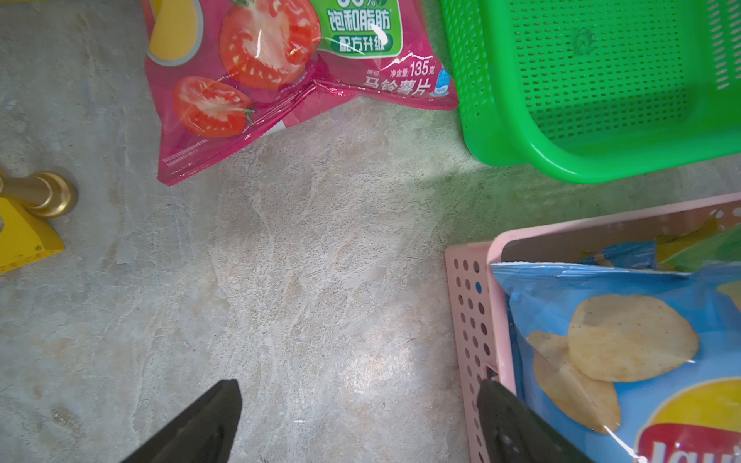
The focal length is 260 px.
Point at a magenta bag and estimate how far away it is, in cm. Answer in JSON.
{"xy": [251, 66], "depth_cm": 13.8}
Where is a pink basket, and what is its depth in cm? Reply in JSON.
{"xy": [490, 343], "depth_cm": 17.8}
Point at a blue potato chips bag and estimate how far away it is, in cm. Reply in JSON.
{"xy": [634, 336], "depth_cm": 13.3}
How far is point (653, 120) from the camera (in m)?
0.291
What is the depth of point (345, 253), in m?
0.228
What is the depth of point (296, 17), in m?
0.131
